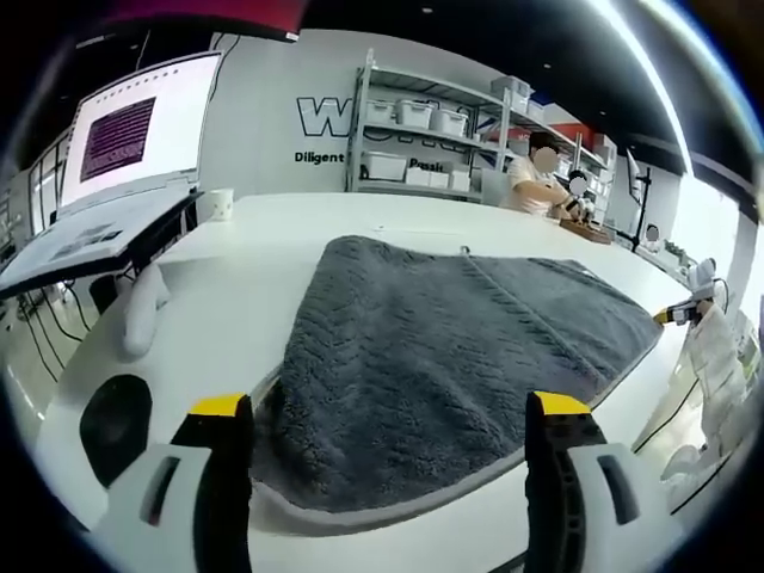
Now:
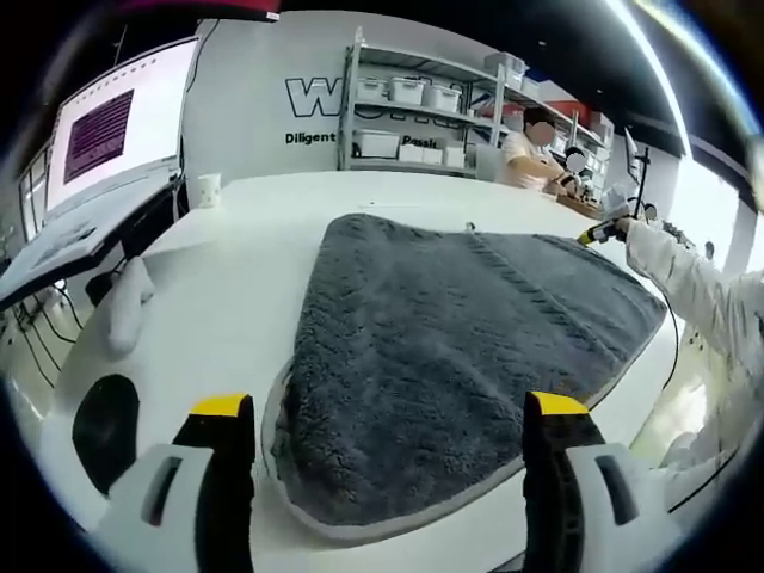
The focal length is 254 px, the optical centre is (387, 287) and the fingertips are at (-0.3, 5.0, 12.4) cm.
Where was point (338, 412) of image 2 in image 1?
[318, 411]
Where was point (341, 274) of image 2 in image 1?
[333, 291]
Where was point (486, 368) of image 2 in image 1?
[465, 382]
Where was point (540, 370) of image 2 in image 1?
[519, 386]
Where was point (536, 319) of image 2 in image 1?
[521, 338]
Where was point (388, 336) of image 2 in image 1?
[373, 348]
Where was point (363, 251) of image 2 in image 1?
[356, 270]
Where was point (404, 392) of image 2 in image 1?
[383, 399]
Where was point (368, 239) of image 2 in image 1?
[362, 259]
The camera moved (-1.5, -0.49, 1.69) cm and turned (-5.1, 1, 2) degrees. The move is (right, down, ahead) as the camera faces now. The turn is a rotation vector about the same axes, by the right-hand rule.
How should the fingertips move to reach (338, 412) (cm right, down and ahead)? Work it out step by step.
Match in image 1: (318, 411)
Lens distortion: too large to triangulate
Depth by eye ≈ 13.2 cm
Right of the camera ≈ -2.8 cm
Down from the camera ≈ 7.2 cm
From the fingertips = (right, down, depth) - fingertips = (-2.8, 7.2, 13.2) - (-0.3, 5.0, 12.4) = (-2.5, 2.2, 0.8) cm
Would the fingertips close on that exact spot? no
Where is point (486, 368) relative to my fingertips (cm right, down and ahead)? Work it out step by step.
Match in image 1: (465, 382)
Lens distortion: too large to triangulate
Depth by eye ≈ 18.0 cm
Right of the camera ≈ 7.7 cm
Down from the camera ≈ 6.3 cm
From the fingertips = (right, down, depth) - fingertips = (7.7, 6.3, 18.0) - (-0.3, 5.0, 12.4) = (8.0, 1.3, 5.6) cm
Would the fingertips close on that exact spot? no
